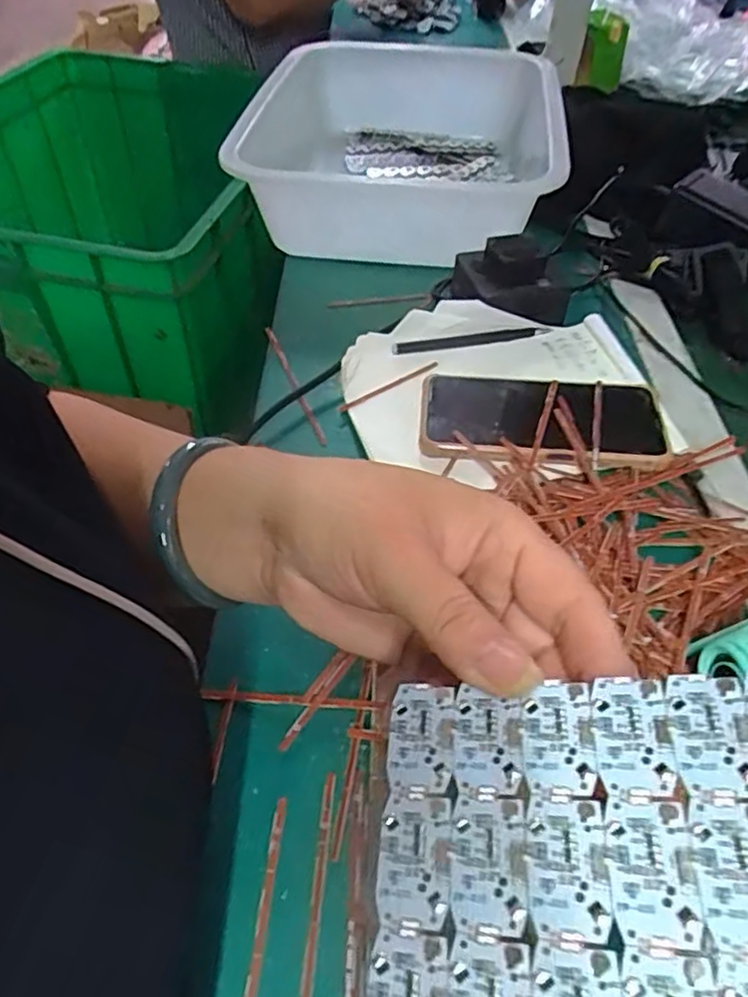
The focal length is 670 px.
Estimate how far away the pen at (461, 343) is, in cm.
52.2
